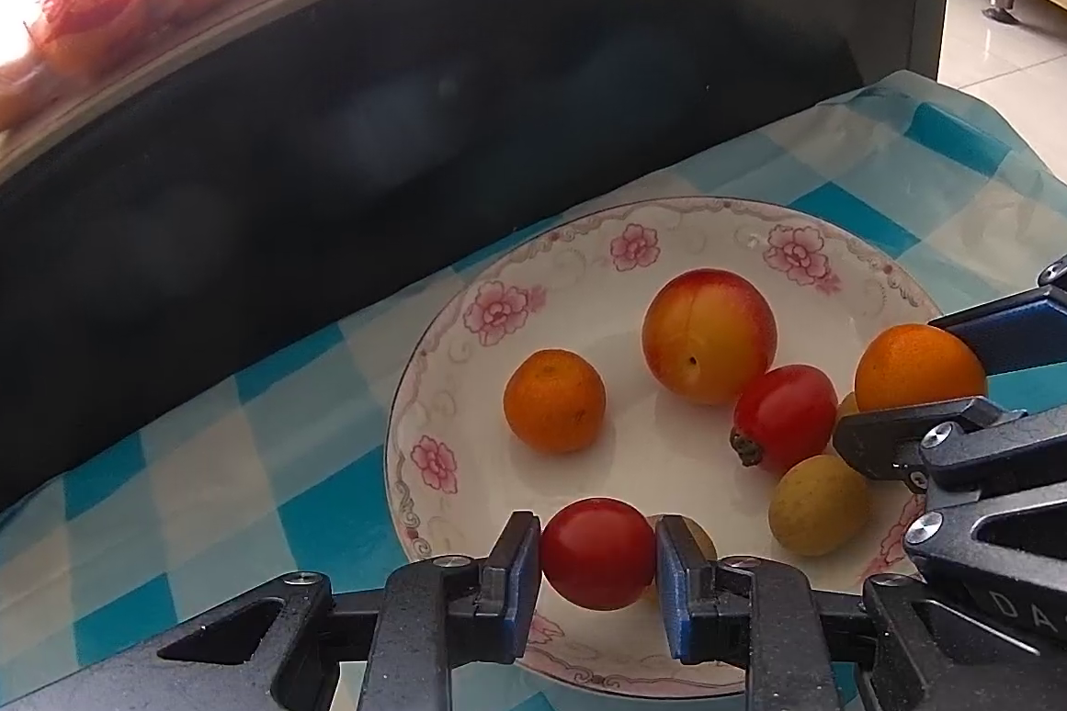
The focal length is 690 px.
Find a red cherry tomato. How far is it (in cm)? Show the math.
Location: (598, 552)
Endpoints: (598, 497), (598, 611)
Span in pixels = 611 - 497 = 114 px
Physical span ≈ 2.4 cm
Depth = focal length · physical span / span in pixels = 690 · 2.4 / 114 = 14.5 cm
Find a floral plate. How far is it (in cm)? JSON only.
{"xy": [459, 386], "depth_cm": 22.3}
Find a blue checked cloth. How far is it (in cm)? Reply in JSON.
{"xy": [146, 486], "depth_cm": 23.7}
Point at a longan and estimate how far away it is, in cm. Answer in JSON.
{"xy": [817, 504], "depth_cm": 16.9}
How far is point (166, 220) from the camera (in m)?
0.20
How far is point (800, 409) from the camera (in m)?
0.18
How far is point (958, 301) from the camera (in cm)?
23.3
